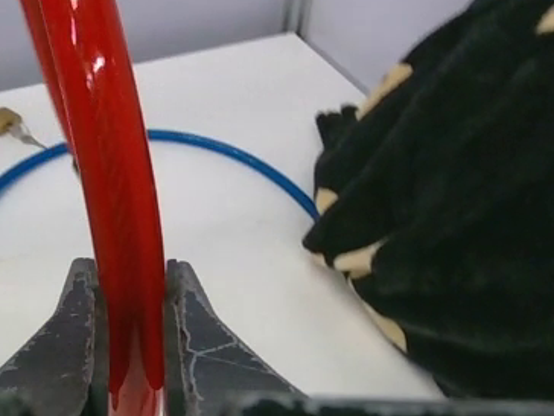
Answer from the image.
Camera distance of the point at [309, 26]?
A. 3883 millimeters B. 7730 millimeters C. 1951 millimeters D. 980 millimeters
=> D
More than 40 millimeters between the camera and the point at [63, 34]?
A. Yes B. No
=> A
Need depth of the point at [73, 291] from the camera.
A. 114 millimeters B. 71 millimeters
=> A
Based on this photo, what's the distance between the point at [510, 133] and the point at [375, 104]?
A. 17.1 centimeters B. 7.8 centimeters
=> A
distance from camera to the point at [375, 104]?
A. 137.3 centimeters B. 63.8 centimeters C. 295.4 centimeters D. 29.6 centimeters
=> B
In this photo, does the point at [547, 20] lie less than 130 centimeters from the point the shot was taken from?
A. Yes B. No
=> A
